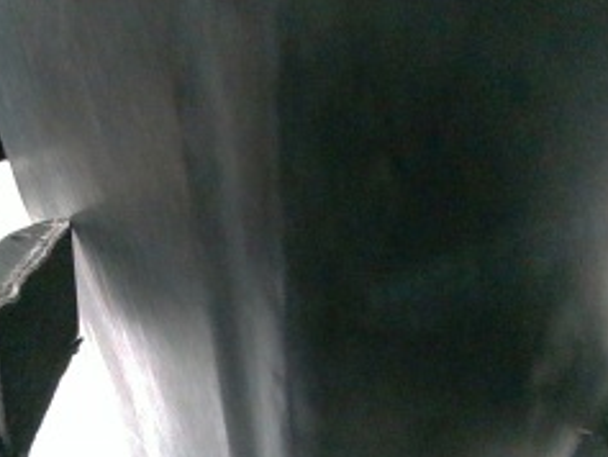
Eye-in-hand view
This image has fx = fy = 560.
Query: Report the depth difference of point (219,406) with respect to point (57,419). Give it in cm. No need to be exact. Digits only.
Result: -18
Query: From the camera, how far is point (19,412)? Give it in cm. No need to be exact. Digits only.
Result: 7
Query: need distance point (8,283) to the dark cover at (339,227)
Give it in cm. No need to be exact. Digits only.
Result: 5
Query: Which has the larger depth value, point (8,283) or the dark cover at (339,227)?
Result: point (8,283)
